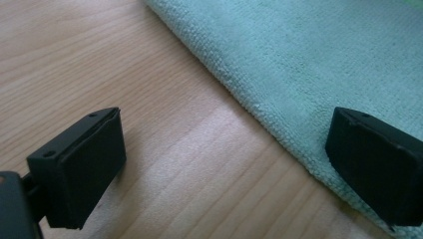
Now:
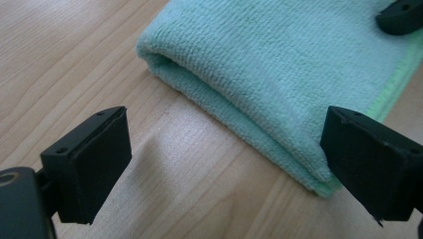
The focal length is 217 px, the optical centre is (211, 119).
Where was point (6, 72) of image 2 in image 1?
hidden
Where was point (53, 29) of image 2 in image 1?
[160, 97]
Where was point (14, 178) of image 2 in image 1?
on the gripper
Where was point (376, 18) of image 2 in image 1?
moved
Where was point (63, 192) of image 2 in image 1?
on the gripper
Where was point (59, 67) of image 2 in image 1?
[170, 158]
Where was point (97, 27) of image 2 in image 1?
[218, 104]
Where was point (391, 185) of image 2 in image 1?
on the gripper
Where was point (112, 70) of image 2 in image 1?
[244, 177]
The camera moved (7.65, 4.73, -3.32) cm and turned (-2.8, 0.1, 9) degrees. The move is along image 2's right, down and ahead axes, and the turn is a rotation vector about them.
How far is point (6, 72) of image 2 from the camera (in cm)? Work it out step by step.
Match in image 1: hidden, so can't triangulate
Depth by eye ≈ 13.1 cm
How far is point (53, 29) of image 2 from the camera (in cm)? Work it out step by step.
Match in image 1: (160, 97)
Lens distortion: small
Without the rotation = (160, 97) rotated by (2.8, -0.1, -9) degrees = (156, 95)
Shift in x = 156 − 53 = 103 px
Pixels from centre = 156 − 211 = -55 px
Depth = (focal length × move right − pixels from centre × move ahead) / shift = (217 × 7.65 − (-55) × (-3.32)) / 103 = (1660.05 − 182.6) / 103 = 1477.45 / 103 = 14.3 cm
